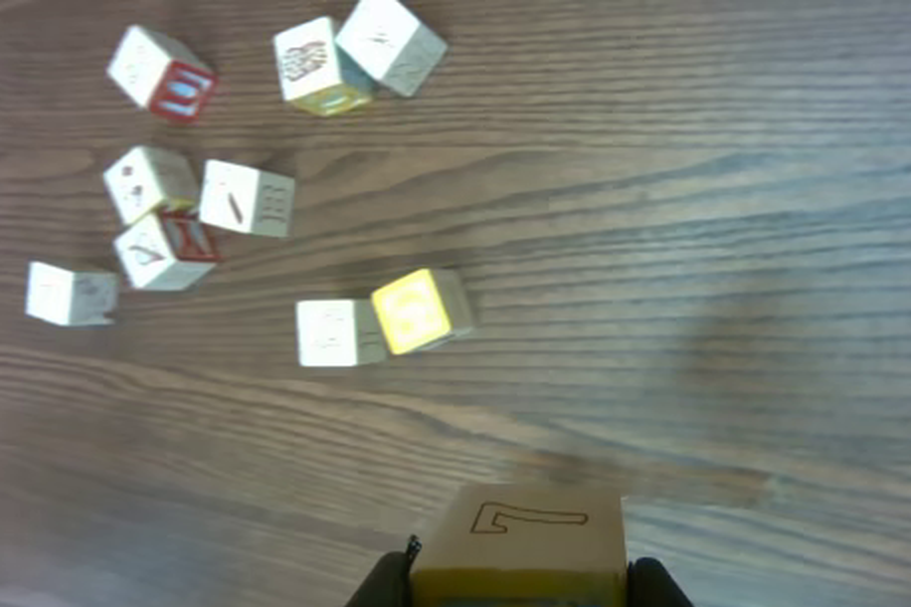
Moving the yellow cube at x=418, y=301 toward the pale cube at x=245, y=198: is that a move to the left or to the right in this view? Left
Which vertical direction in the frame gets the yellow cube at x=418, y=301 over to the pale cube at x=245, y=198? Up
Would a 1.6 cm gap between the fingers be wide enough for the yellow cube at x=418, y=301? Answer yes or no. No
